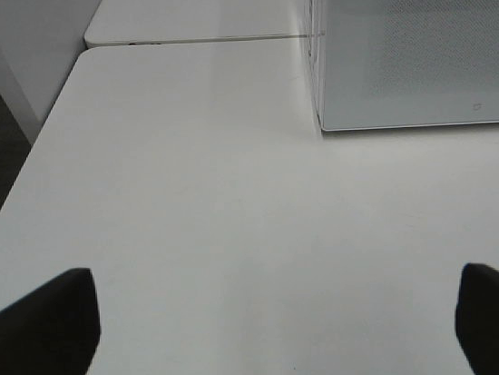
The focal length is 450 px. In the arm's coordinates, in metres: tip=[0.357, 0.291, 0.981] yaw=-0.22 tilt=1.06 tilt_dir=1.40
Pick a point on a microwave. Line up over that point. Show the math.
Microwave: at (400, 54)
Going straight down, the gripper lands: below the picture
Offset right in the picture ≈ 0.113 m
Offset up in the picture ≈ 0.335 m
Picture right, in the arm's axes = (cos(yaw), sin(yaw)) = (cos(-0.22), sin(-0.22)) = (0.976, -0.218)
Picture up, in the arm's axes = (-sin(yaw), cos(yaw)) = (0.218, 0.976)
Move = offset right * picture right + offset up * picture up = 0.113 * (0.976, -0.218) + 0.335 * (0.218, 0.976) = (0.183, 0.302) m
New position = tip + move = (0.357, 0.291) + (0.183, 0.302) = (0.540, 0.593) m
Distance to move = sqrt(0.183^2 + 0.302^2) = 0.353 m
Lined up before the move (within 0.02 m)? 0.353 >= 0.02, so no
